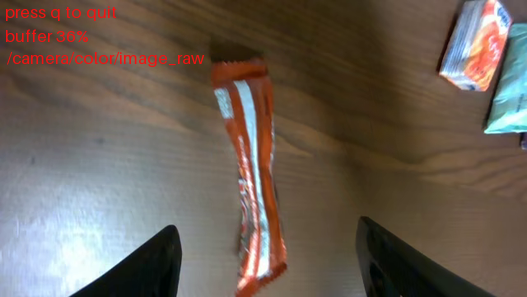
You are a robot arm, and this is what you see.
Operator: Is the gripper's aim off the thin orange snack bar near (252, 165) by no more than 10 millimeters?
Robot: nope
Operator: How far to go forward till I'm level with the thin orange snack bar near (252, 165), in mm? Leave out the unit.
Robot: 107
